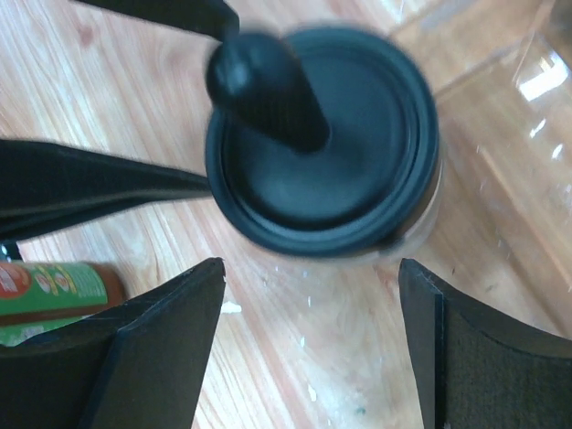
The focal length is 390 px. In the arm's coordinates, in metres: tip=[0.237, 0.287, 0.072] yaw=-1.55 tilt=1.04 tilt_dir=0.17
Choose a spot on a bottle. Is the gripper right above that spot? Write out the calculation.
Bottle: pixel (10, 301)
Where the gripper would land: (340, 272)
Error right in the image ≈ -0.132 m
Error up in the image ≈ -0.014 m
Image right, in the arm's axes = (cos(yaw), sin(yaw)) = (cos(-1.55), sin(-1.55)) = (0.021, -1.000)
Image up, in the arm's axes = (-sin(yaw), cos(yaw)) = (1.000, 0.021)
Move = error right × image right + error up × image up = -0.132 × (0.021, -1.000) + (-0.014) × (1.000, 0.021) = (-0.017, 0.132) m
Target = tip + move = (0.237, 0.287) + (-0.017, 0.132) = (0.220, 0.419) m
Length of the move = √((-0.017)² + 0.132²) = 0.133 m
Lined up (within 0.02 m)? 0.133 ≥ 0.02, so no
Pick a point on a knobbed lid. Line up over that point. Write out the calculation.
Knobbed lid: pixel (319, 200)
Where the gripper would land: (340, 272)
Error right in the image ≈ 0.018 m, after correcting for the viewing angle (in raw pixels, the point is left of the landing spot)
Error up in the image ≈ 0.015 m
Image right, in the arm's axes = (cos(yaw), sin(yaw)) = (cos(-1.55), sin(-1.55)) = (0.021, -1.000)
Image up, in the arm's axes = (-sin(yaw), cos(yaw)) = (1.000, 0.021)
Move = error right × image right + error up × image up = 0.018 × (0.021, -1.000) + 0.015 × (1.000, 0.021) = (0.015, -0.018) m
Target = tip + move = (0.237, 0.287) + (0.015, -0.018) = (0.252, 0.269) m
Length of the move = √(0.015² + (-0.018)²) = 0.023 m
Lined up before the move (within 0.02 m)? 0.023 ≥ 0.02, so no
